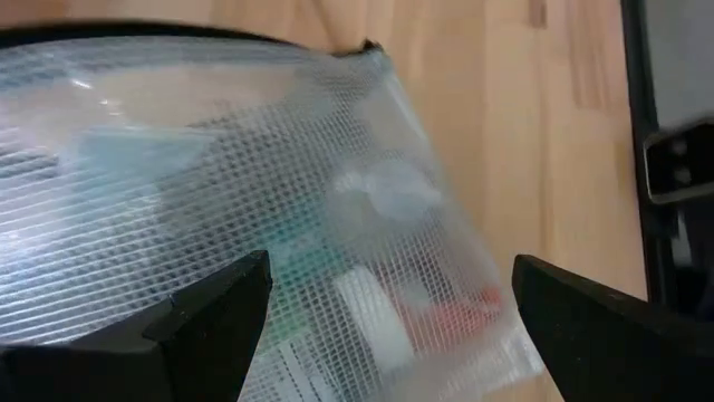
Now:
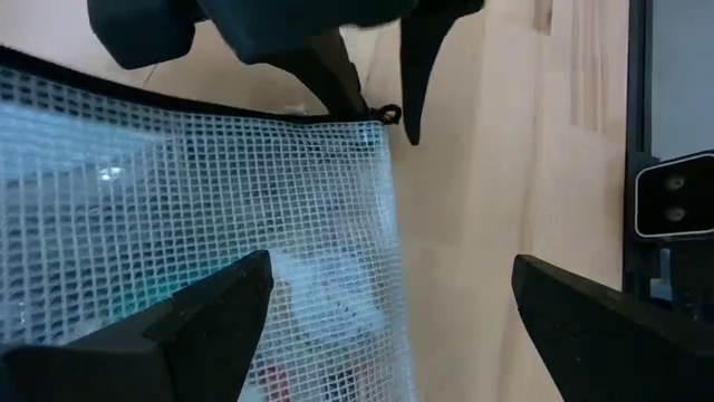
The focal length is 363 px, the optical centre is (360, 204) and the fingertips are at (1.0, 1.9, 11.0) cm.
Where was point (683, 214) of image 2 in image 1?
[690, 178]
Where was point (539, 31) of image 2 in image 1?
[535, 27]
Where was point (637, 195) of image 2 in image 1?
[647, 164]
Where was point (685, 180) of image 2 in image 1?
[687, 145]
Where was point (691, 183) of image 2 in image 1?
[692, 148]
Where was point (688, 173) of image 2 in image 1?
[689, 139]
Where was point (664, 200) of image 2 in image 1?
[671, 165]
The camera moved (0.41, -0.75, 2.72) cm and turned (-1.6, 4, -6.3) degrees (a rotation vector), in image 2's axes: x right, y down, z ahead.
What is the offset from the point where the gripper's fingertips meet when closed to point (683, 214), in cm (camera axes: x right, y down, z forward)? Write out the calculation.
In image 1: (690, 178)
Lens distortion: small
Corrected for the turn = (690, 178) rotated by (1.6, -4, 6.3) degrees = (648, 203)
Disparity in x = 648 - 683 = -35 px
Pixels from centre = 648 - 360 = 288 px
Depth = (focal length · move right - pixels from centre · move ahead) / disparity = (363 · 0.41 - 288 · 2.72) / (-35) = (148.83 - 783.36) / (-35) = -634.53 / (-35) = 18.1 cm
Right of the camera ≈ 16.4 cm
Down from the camera ≈ 0.5 cm
Offset = (right, down, depth) - fingertips = (16.4, 0.5, 18.1) - (1.0, 1.9, 11.0) = (15.4, -1.4, 7.1) cm
Would the fingertips close on that exact spot? no
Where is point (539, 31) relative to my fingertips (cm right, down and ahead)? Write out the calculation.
In image 1: (535, 27)
Lens distortion: small, but the point shifts too little to triangulate reliably
Estimated depth ≈ 23.6 cm
Right of the camera ≈ 11.8 cm
Down from the camera ≈ -11.4 cm
Offset = (right, down, depth) - fingertips = (11.8, -11.4, 23.6) - (1.0, 1.9, 11.0) = (10.8, -13.3, 12.6) cm
Would the fingertips close on that exact spot? no
